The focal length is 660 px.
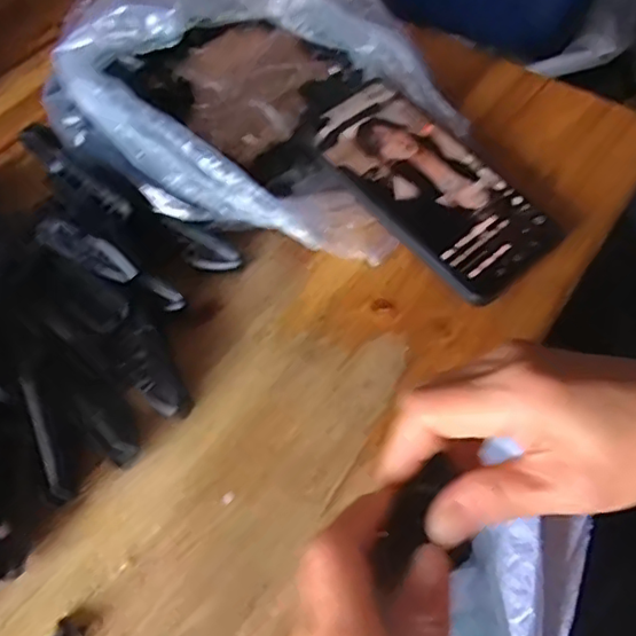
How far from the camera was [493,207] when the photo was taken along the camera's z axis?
0.39 m

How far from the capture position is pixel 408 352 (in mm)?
354

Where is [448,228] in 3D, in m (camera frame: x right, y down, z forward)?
(0.077, -0.053, 0.385)

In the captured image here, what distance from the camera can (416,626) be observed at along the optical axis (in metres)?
0.21

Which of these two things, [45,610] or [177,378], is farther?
[177,378]

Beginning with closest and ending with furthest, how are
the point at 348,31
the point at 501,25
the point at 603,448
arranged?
the point at 603,448 < the point at 348,31 < the point at 501,25

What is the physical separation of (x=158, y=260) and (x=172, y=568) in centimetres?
16.7

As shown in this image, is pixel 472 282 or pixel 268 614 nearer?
pixel 268 614

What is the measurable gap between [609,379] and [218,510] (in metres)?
0.19

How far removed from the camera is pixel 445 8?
914 millimetres

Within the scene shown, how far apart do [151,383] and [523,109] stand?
31.9cm

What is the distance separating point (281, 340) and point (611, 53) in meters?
0.65

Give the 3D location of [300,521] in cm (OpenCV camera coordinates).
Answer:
(-0.8, 9.7, 31.5)

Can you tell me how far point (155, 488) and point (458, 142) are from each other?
10.80 inches

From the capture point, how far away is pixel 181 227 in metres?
0.39

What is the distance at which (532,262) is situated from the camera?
374 mm

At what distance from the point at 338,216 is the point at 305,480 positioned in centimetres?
16.1

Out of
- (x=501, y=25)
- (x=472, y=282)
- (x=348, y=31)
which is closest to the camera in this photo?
(x=472, y=282)

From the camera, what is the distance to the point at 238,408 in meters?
0.35

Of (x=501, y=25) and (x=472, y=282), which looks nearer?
(x=472, y=282)

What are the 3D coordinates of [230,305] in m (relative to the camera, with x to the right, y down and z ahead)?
(-0.050, -0.007, 0.382)

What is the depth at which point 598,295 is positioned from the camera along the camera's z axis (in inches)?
28.98

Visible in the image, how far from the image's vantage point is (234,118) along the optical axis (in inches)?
18.36
